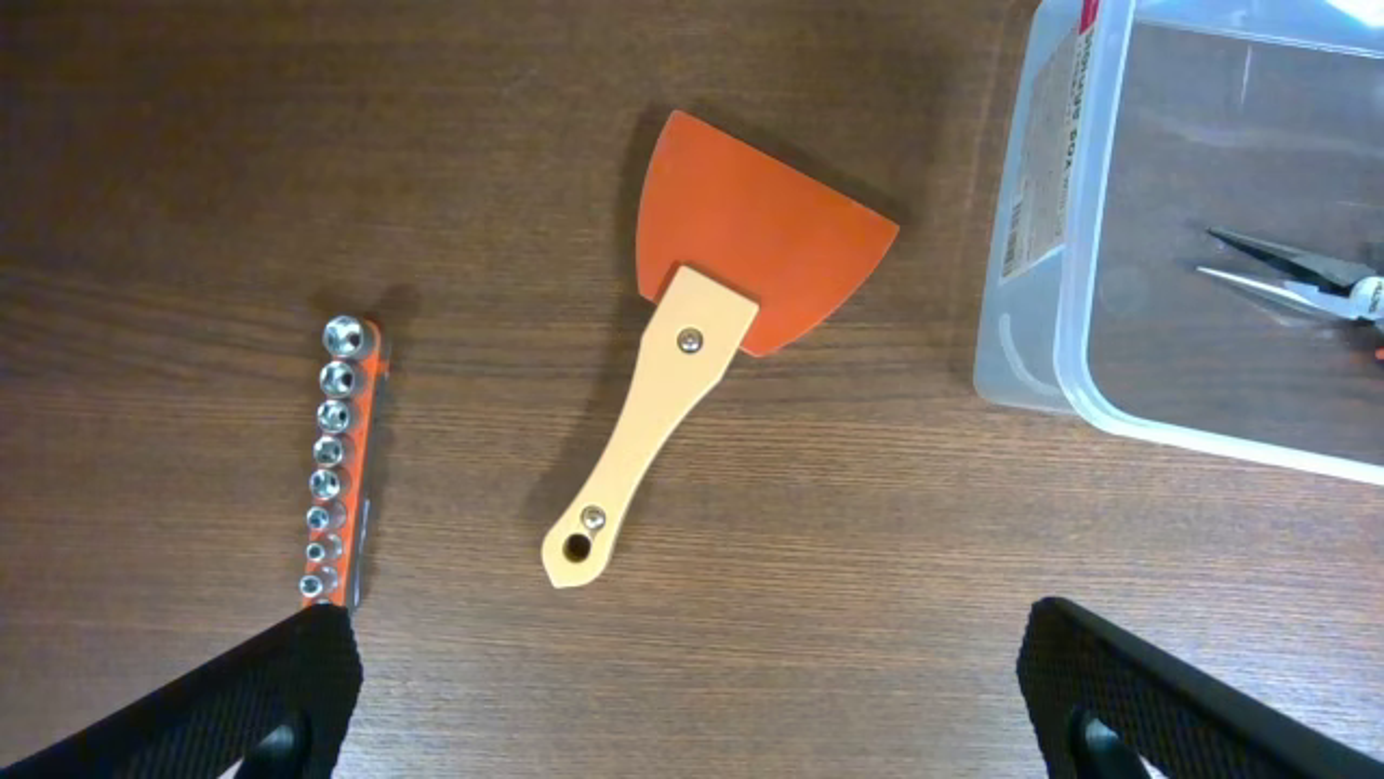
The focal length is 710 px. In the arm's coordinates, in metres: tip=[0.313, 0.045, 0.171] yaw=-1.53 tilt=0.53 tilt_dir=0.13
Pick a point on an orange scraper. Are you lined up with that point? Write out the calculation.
Orange scraper: pixel (736, 282)
Spot straight below the gripper: (714, 510)
Gap right in the picture ≈ 0.008 m
Gap up in the picture ≈ 0.088 m
Picture right, in the arm's axes = (cos(yaw), sin(yaw)) = (cos(-1.53), sin(-1.53)) = (0.041, -0.999)
Picture up, in the arm's axes = (-sin(yaw), cos(yaw)) = (0.999, 0.041)
Move = gap right * picture right + gap up * picture up = 0.008 * (0.041, -0.999) + 0.088 * (0.999, 0.041) = (0.088, -0.004) m
New position = tip + move = (0.313, 0.045) + (0.088, -0.004) = (0.401, 0.041) m
Length of the move = sqrt(0.088^2 + (-0.004)^2) = 0.088 m
Lined up (within 0.02 m)? 0.088 >= 0.02, so no
